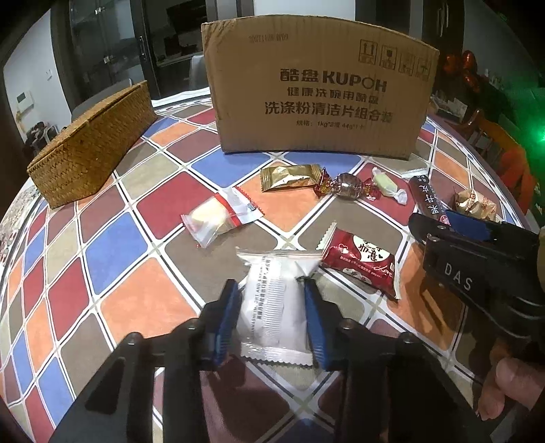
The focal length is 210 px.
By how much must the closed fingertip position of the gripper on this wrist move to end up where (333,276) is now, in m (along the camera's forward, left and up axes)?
(0.001, -0.042, 0.005)

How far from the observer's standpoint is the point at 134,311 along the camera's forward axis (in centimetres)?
11.9

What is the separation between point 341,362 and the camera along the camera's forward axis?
2.43 inches

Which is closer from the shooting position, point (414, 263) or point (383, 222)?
point (414, 263)

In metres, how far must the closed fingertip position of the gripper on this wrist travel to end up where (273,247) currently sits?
0.029

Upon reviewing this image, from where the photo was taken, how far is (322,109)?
0.571ft

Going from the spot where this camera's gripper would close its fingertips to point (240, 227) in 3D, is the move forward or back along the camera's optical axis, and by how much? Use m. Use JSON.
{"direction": "forward", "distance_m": 0.030}

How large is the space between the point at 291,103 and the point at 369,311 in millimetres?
185

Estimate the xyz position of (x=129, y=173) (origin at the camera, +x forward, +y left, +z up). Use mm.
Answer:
(226, 186, 78)

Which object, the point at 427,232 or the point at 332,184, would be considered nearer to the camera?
the point at 427,232

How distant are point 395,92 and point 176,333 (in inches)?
9.85

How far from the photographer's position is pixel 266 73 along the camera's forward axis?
14.6cm

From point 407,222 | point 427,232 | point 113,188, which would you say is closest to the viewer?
point 427,232

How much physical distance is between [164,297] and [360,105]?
23.8 cm

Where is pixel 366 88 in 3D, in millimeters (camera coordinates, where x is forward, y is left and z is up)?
(148, -91, 136)

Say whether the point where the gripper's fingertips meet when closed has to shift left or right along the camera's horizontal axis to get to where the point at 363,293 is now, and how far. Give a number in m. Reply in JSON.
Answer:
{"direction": "right", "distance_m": 0.061}

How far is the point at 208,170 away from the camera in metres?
0.209

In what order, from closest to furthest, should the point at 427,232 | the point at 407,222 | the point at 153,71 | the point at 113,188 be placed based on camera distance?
the point at 427,232 → the point at 407,222 → the point at 113,188 → the point at 153,71

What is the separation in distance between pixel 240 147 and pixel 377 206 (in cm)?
15.3

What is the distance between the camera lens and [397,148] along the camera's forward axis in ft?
0.659

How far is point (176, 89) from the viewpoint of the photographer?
247.5 centimetres

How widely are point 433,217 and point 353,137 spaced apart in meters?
0.117

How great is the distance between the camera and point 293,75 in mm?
147

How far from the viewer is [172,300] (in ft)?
0.412

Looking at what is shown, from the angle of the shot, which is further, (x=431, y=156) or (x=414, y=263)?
(x=431, y=156)

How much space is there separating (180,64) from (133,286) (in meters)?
3.489

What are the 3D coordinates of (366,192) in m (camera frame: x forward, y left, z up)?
(0.172, -0.087, 0.035)
